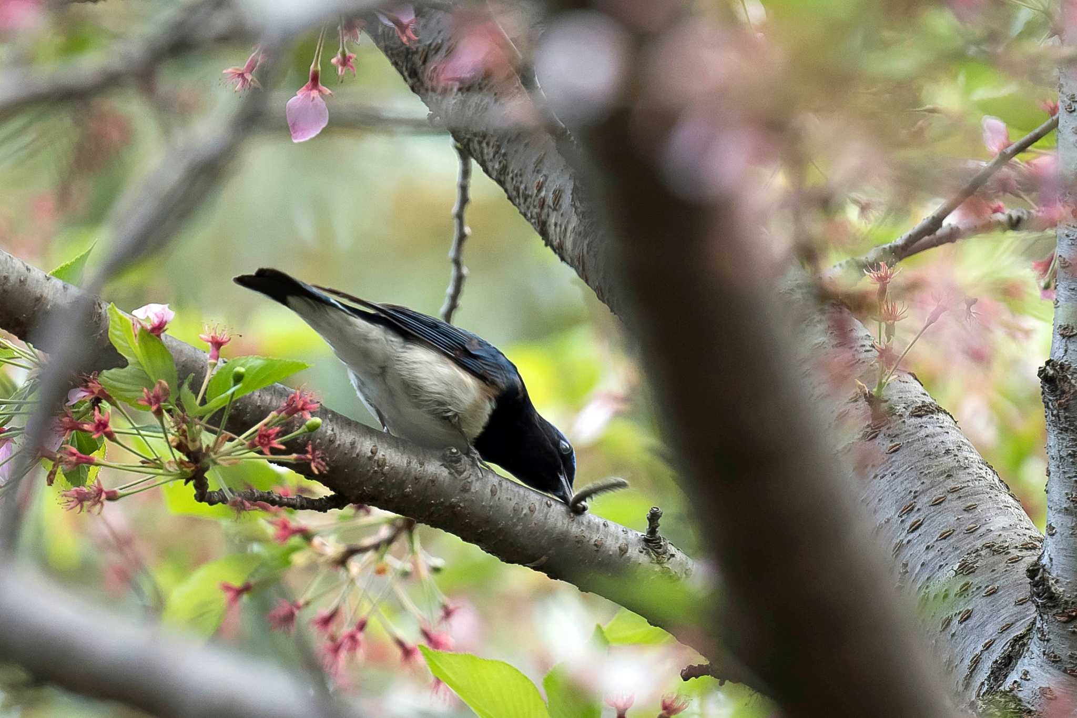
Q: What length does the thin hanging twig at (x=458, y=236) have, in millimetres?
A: Approx. 77mm.
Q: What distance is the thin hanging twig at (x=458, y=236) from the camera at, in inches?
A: Approx. 23in.
